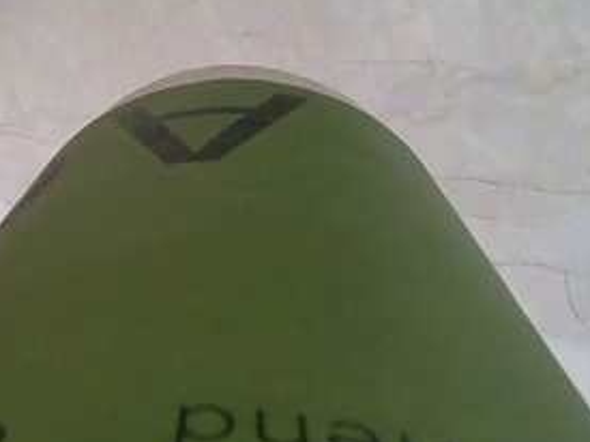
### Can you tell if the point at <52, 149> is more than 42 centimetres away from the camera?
no

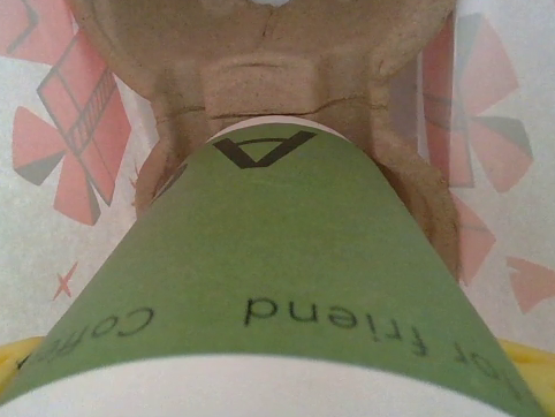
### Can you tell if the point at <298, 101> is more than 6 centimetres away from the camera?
yes

